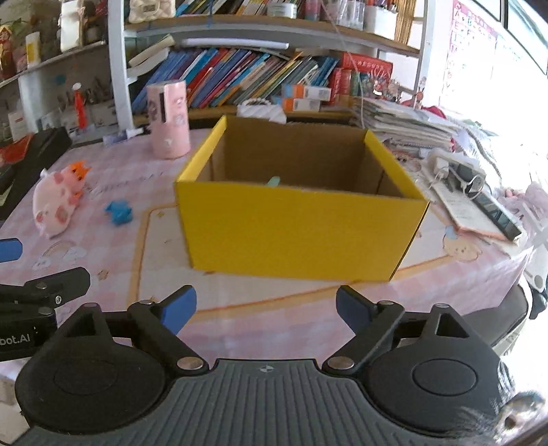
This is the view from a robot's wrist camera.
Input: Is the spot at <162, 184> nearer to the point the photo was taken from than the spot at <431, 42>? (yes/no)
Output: yes
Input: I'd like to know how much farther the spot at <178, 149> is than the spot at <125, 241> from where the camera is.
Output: Roughly 7.4 in.
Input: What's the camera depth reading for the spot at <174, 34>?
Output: That's 22.4 in.
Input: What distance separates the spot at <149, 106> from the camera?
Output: Depth: 17.3 in.
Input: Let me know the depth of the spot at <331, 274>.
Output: 10.7 in from the camera.
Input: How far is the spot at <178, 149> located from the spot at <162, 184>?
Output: roughly 4.5 in
